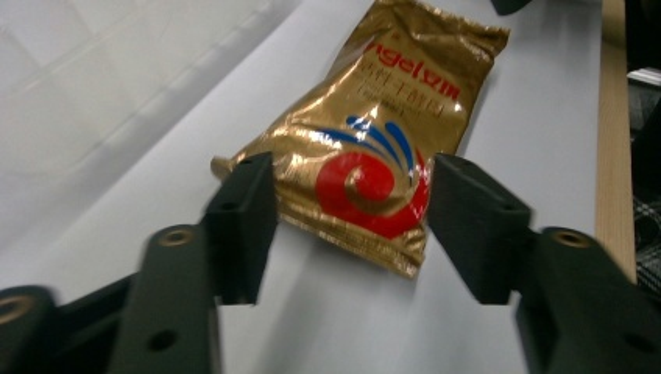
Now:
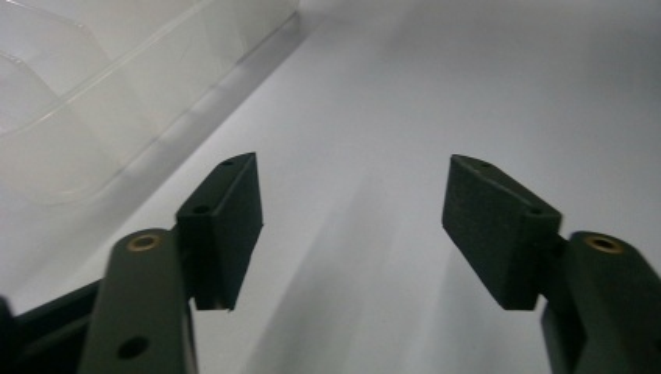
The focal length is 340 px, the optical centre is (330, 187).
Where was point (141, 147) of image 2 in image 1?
[119, 121]
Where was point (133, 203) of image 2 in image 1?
[113, 174]
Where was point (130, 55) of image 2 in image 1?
[112, 30]
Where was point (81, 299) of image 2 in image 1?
on the gripper
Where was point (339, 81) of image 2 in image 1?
[312, 66]
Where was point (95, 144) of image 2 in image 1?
[76, 115]
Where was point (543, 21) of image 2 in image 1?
[499, 19]
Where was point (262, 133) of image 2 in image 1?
[239, 112]
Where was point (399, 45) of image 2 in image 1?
hidden
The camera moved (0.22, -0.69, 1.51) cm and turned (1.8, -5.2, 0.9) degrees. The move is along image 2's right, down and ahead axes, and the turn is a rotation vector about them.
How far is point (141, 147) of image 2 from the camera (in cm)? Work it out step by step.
Same point in image 1: (119, 121)
Lens distortion: small
Corrected for the turn = (119, 121) rotated by (-1.8, 5.2, -0.9) degrees = (160, 138)
Shift in x = 160 - 141 = 19 px
Pixels from centre = 160 - 330 = -170 px
Depth = (focal length · move right - pixels from centre · move ahead) / shift = (340 · 0.22 - (-170) · 1.51) / 19 = (74.8 - (-256.7)) / 19 = 331.5 / 19 = 17.4 cm
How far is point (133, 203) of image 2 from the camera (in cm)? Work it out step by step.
Same point in image 1: (113, 174)
Lens distortion: small
Corrected for the turn = (113, 174) rotated by (-1.8, 5.2, -0.9) degrees = (154, 188)
Shift in x = 154 - 133 = 21 px
Pixels from centre = 154 - 330 = -176 px
Depth = (focal length · move right - pixels from centre · move ahead) / shift = (340 · 0.22 - (-176) · 1.51) / 21 = (74.8 - (-265.76)) / 21 = 340.56 / 21 = 16.2 cm
